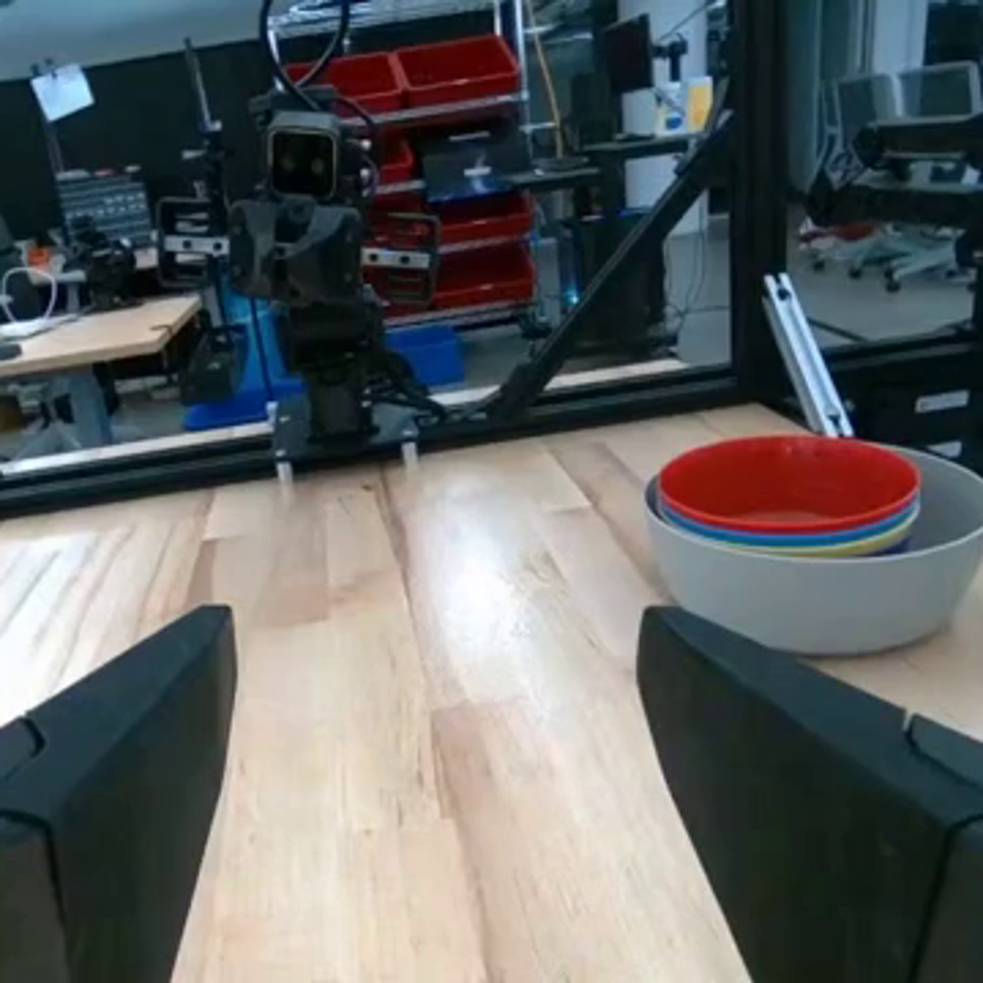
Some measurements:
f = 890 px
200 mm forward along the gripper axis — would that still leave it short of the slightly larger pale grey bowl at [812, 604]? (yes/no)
yes
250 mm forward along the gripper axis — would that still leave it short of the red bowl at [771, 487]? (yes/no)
yes
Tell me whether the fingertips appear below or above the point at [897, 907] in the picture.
above
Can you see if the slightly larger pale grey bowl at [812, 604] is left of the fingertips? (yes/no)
no
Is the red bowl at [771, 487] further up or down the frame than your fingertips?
up
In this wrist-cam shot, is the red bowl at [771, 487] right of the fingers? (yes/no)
yes
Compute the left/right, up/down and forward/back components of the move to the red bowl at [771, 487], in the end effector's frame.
right by 213 mm / down by 103 mm / forward by 362 mm
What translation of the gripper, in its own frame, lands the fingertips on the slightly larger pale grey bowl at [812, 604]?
right by 189 mm / down by 122 mm / forward by 257 mm
